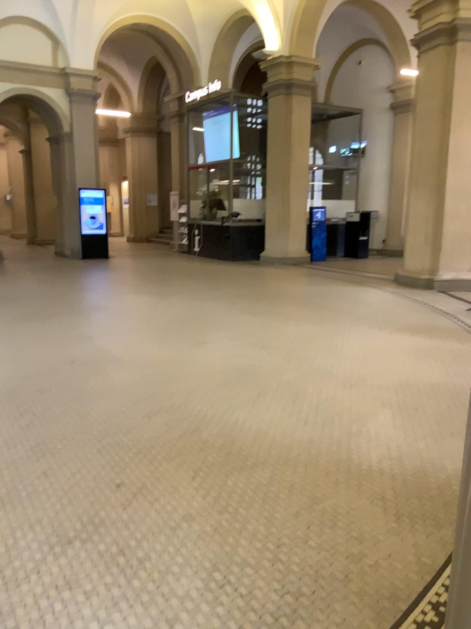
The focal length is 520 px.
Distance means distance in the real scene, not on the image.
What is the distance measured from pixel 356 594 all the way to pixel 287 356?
2.99m

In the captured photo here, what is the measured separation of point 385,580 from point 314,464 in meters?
0.91

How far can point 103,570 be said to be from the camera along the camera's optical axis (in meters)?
2.01

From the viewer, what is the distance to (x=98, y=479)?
267 cm

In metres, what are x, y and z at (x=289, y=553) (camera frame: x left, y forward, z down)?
(-0.21, 2.12, 0.97)

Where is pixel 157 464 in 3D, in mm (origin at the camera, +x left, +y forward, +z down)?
(430, 2830, 819)

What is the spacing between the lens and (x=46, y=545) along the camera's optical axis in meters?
2.15

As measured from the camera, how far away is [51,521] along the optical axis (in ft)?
7.60

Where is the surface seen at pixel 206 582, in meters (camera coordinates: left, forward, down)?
(0.11, 1.95, 1.00)

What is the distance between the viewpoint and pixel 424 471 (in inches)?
109

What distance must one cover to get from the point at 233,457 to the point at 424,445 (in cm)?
114

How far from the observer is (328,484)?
265 centimetres

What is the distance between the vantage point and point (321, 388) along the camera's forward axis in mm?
4027

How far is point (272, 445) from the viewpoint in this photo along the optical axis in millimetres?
3080

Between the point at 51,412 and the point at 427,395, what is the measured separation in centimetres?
270

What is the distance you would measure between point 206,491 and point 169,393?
1400 millimetres

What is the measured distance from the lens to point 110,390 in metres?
3.93
